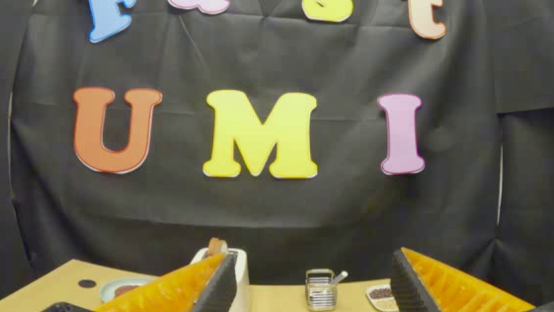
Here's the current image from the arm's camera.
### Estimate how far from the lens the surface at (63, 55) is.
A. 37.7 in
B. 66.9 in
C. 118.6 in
A

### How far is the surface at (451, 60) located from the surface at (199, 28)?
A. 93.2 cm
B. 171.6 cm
A

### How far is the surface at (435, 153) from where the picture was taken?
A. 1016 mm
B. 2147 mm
A

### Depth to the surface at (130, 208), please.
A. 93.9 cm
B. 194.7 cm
A

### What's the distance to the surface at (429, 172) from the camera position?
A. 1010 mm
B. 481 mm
A

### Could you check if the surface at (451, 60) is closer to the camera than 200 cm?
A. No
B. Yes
B

